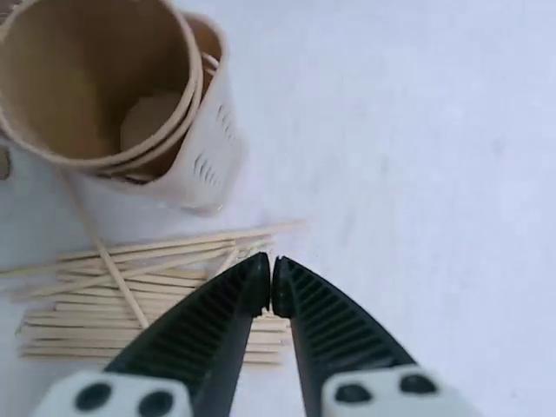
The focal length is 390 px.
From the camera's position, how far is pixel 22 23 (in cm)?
15.7

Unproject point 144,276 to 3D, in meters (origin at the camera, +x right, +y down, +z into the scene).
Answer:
(-0.095, 0.055, 0.292)

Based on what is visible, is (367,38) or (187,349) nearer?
(187,349)

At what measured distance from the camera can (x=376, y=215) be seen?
12.14 inches

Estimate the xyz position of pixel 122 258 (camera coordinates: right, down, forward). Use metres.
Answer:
(-0.112, 0.042, 0.295)

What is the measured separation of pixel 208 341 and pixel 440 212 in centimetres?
26.3

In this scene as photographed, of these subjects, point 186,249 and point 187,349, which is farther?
point 186,249

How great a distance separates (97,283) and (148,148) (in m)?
0.18

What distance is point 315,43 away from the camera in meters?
0.32

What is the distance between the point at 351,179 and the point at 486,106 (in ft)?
0.41

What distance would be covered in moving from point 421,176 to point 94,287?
0.861ft

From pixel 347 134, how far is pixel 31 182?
0.24m

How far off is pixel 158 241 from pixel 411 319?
0.20m

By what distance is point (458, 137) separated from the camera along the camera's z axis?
0.32m

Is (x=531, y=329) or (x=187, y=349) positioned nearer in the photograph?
(x=187, y=349)

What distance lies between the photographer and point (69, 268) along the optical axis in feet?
0.95

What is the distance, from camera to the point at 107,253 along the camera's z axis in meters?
0.29

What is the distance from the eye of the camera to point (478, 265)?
12.15 inches

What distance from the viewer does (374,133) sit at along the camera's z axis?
0.31 meters

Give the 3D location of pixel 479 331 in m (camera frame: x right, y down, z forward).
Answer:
(0.159, 0.099, 0.305)

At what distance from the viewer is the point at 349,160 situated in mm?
311
